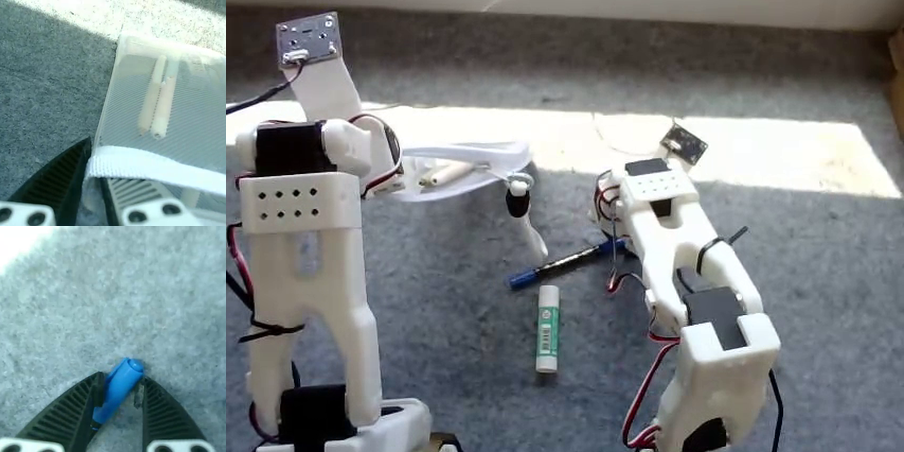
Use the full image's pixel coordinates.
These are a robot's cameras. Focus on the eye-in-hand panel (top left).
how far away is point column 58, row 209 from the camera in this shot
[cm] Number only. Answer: 7.8
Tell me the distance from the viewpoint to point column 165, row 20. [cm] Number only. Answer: 27.4
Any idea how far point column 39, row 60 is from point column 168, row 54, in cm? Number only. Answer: 16.0
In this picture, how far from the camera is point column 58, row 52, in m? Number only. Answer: 0.263
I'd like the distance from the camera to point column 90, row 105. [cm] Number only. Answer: 26.9
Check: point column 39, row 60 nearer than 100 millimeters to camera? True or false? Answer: False.
